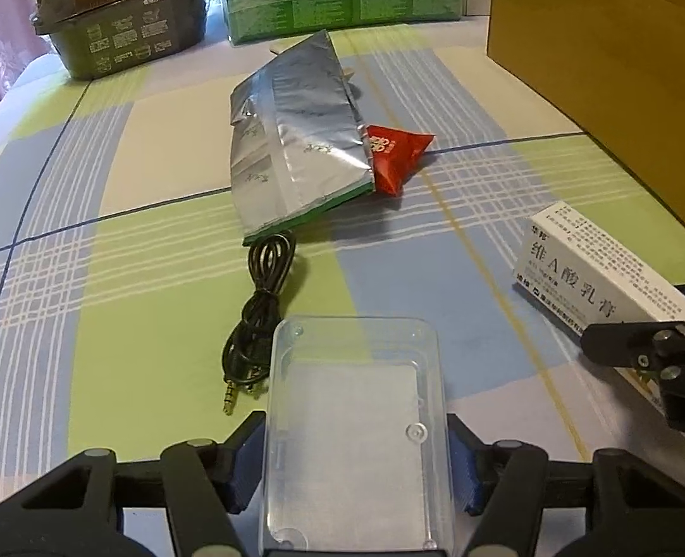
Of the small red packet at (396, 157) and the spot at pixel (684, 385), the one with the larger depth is the small red packet at (396, 157).
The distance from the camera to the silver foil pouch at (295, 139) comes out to 0.254 m.
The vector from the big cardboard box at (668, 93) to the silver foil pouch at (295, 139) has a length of 0.234 m.
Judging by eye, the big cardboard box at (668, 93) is 0.229 m from the camera.
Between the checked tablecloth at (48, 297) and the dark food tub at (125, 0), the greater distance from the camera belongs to the dark food tub.
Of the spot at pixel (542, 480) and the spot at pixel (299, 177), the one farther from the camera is the spot at pixel (299, 177).
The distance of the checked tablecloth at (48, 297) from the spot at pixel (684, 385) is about 0.305 m.
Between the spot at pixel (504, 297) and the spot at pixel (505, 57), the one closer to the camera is the spot at pixel (504, 297).
